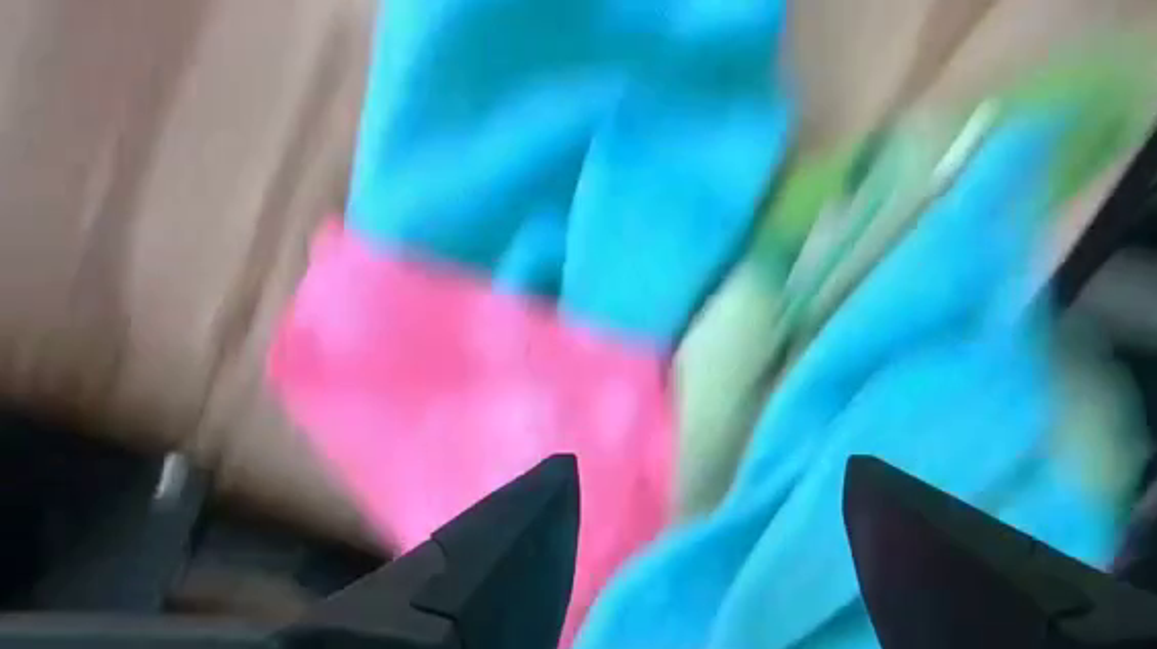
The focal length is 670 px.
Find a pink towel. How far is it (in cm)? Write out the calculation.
Position in the image: (480, 400)
Endpoints: (287, 310), (641, 546)
Apparent span = √((641 − 287)² + (546 − 310)²) = 425 px
Actual span ≈ 13.9 cm
Distance from the camera = focal length × actual span / apparent span = 670 × 13.9 / 425 = 21.9 cm
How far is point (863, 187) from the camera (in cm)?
23.4
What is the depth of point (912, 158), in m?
0.240
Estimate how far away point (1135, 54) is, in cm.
28.5
